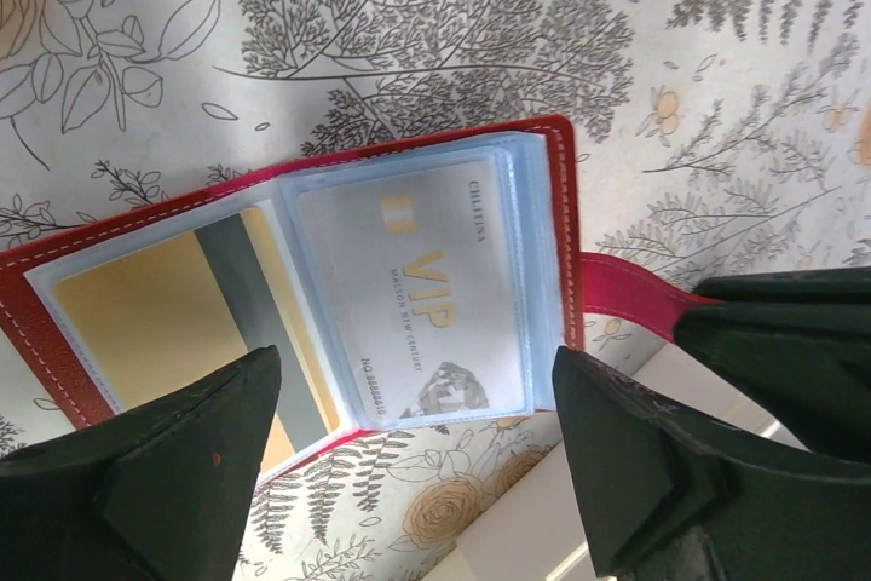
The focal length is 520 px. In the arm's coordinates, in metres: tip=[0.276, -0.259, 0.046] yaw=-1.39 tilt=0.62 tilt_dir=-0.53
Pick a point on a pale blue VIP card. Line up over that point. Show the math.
Pale blue VIP card: at (420, 291)
Spot straight below the gripper: (401, 341)
Gap right in the picture ≈ 0.004 m
Gap up in the picture ≈ 0.018 m
Picture right, in the arm's axes = (cos(yaw), sin(yaw)) = (cos(-1.39), sin(-1.39)) = (0.180, -0.984)
Picture up, in the arm's axes = (-sin(yaw), cos(yaw)) = (0.984, 0.180)
Move = gap right × picture right + gap up × picture up = 0.004 × (0.180, -0.984) + 0.018 × (0.984, 0.180) = (0.018, -0.001) m
Goal = tip + move = (0.276, -0.259) + (0.018, -0.001) = (0.294, -0.260) m
Distance to move = √(0.018² + (-0.001)²) = 0.018 m
Lined up to begin with (within 0.02 m)? 0.018 < 0.02, so yes
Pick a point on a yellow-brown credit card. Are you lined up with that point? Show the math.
Yellow-brown credit card: at (142, 321)
Spot straight below the gripper: (401, 341)
Gap right in the picture ≈ -0.069 m
Gap up in the picture ≈ 0.015 m
Picture right, in the arm's axes = (cos(yaw), sin(yaw)) = (cos(-1.39), sin(-1.39)) = (0.180, -0.984)
Picture up, in the arm's axes = (-sin(yaw), cos(yaw)) = (0.984, 0.180)
Move = gap right × picture right + gap up × picture up = -0.069 × (0.180, -0.984) + 0.015 × (0.984, 0.180) = (0.002, 0.071) m
Goal = tip + move = (0.276, -0.259) + (0.002, 0.071) = (0.278, -0.188) m
Distance to move = √(0.002² + 0.071²) = 0.071 m
Lined up (within 0.02 m)? 0.071 ≥ 0.02, so no
